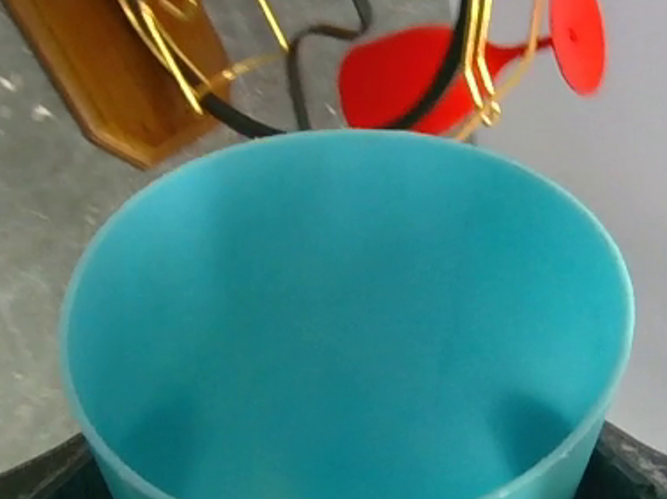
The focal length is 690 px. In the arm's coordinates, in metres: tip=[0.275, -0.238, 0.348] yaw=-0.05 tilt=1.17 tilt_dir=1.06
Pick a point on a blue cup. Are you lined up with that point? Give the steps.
Blue cup: pixel (344, 340)
Spot straight below the gripper: (316, 400)
Offset right in the image ≈ 0.001 m
Offset up in the image ≈ 0.013 m
Image right, in the arm's axes = (cos(yaw), sin(yaw)) = (cos(-0.05), sin(-0.05)) = (0.999, -0.050)
Image up, in the arm's axes = (-sin(yaw), cos(yaw)) = (0.050, 0.999)
Move = offset right · image right + offset up · image up = 0.001 · (0.999, -0.050) + 0.013 · (0.050, 0.999) = (0.002, 0.013) m
Target = tip + move = (0.275, -0.238) + (0.002, 0.013) = (0.277, -0.225) m
Distance to move = √(0.002² + 0.013²) = 0.013 m
Lined up (within 0.02 m)? 0.013 < 0.02, so yes
